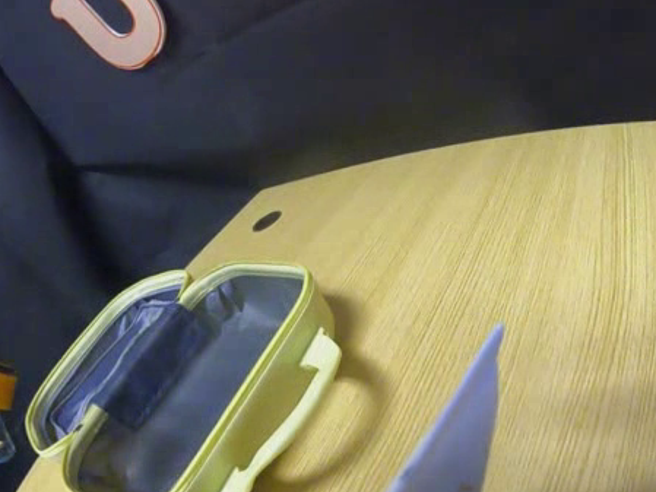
Operator: Find out if pixel (81, 324) is farther than 66 centimeters from the camera
Yes or no?
Robot: yes
Operator: Which one is closer up, pixel (91, 251) or pixel (249, 126)?
Robot: pixel (249, 126)
Operator: Depth difference? pixel (325, 285) vs. pixel (599, 431). (in cm)
Robot: about 30 centimeters
Operator: Pixel (91, 251) and pixel (325, 285): distance in cm?
Robot: about 78 centimeters
Operator: Is it pixel (154, 206) or pixel (643, 208) that's closer to the camera?
Robot: pixel (643, 208)
Operator: Pixel (154, 206) is how far from pixel (249, 126) in cm?
Robot: about 38 centimeters
